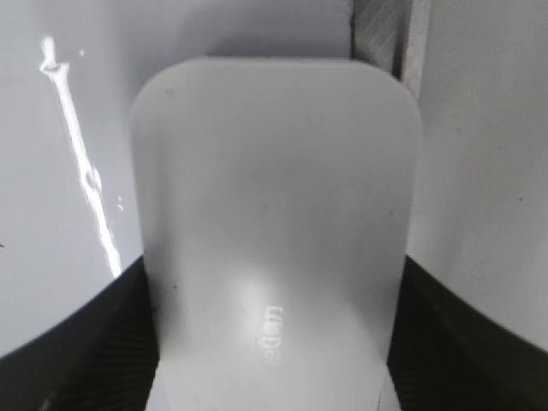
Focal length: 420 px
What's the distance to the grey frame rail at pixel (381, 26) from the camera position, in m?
0.106 m
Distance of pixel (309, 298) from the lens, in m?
0.103 m
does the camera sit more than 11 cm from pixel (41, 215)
yes
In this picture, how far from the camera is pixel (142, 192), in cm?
9.8 cm
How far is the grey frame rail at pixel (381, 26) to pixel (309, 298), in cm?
7.0 cm
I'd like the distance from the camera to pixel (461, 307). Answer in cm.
8.6 cm
